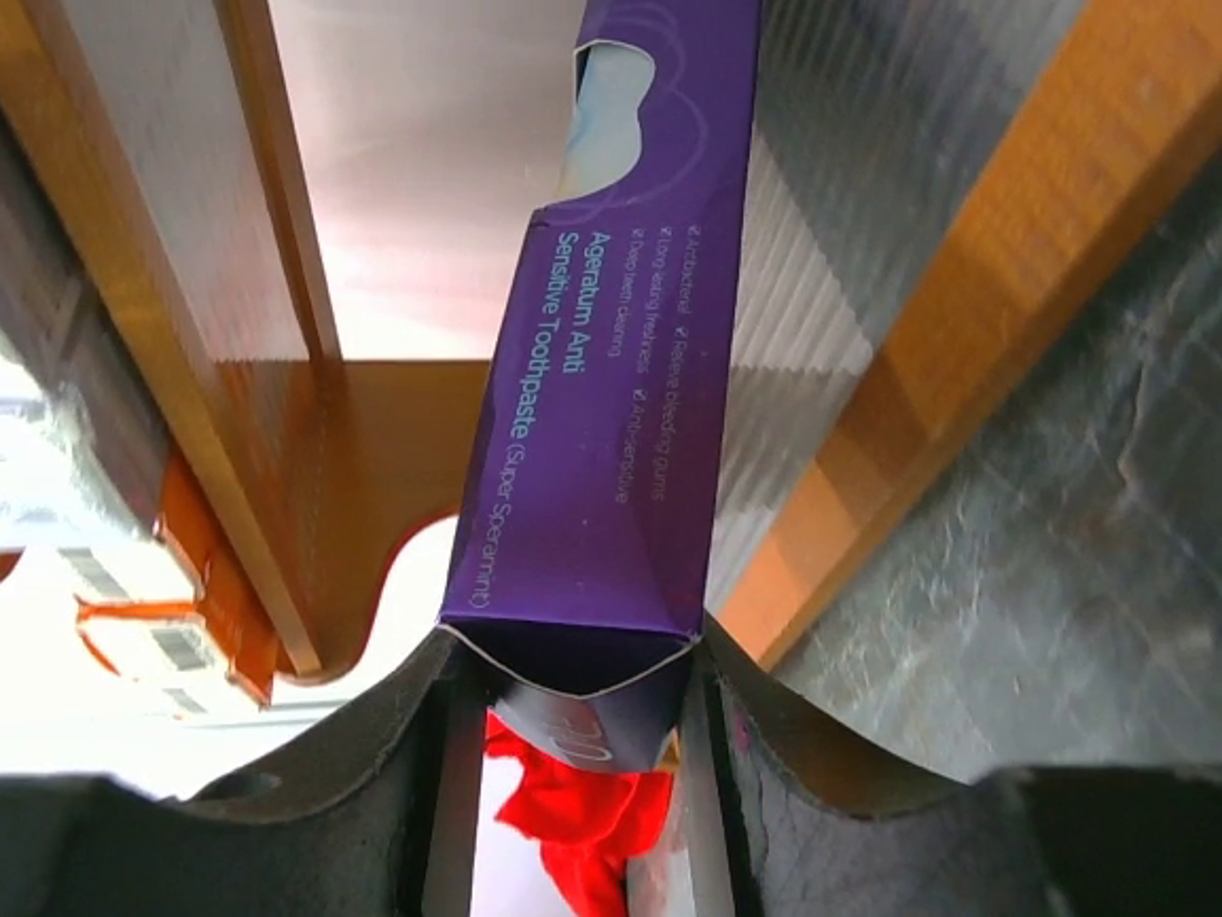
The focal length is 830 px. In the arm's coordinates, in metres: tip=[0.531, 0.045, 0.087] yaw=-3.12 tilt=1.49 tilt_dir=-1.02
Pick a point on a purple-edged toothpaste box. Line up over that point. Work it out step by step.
Purple-edged toothpaste box: pixel (579, 570)
Spot straight below the gripper: (965, 618)
Gap right in the image ≈ 0.033 m, ignoring height (the point only appears left of the landing spot because of the viewpoint)
Gap up in the image ≈ 0.005 m
Image right, in the arm's axes = (cos(yaw), sin(yaw)) = (cos(-3.12), sin(-3.12)) = (-1.000, -0.022)
Image up, in the arm's axes = (-sin(yaw), cos(yaw)) = (0.022, -1.000)
Move = gap right × image right + gap up × image up = 0.033 × (-1.000, -0.022) + 0.005 × (0.022, -1.000) = (-0.033, -0.006) m
Goal = tip + move = (0.531, 0.045) + (-0.033, -0.006) = (0.498, 0.039) m
Distance to move = √((-0.033)² + (-0.006)²) = 0.034 m
Lined up to begin with (within 0.02 m)? 0.034 ≥ 0.02, so no
